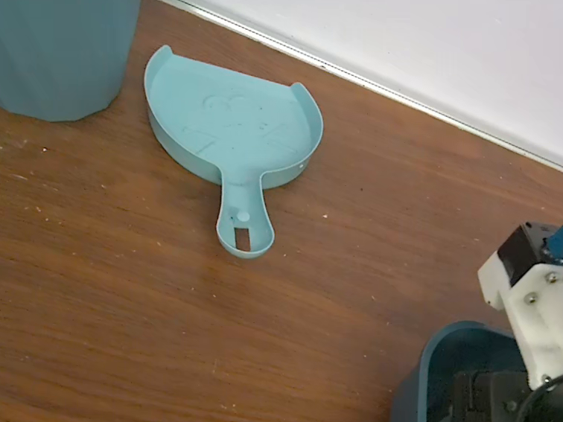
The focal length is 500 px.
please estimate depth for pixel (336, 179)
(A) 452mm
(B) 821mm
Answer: (A) 452mm
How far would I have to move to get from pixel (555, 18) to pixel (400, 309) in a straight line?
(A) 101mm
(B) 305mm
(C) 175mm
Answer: (B) 305mm
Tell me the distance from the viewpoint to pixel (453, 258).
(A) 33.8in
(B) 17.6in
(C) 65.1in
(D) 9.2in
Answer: (B) 17.6in
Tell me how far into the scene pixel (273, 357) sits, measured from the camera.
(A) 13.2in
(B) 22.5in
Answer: (A) 13.2in
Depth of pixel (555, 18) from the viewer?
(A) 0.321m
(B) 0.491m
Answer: (B) 0.491m
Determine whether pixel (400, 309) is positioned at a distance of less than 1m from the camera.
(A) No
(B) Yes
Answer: (B) Yes
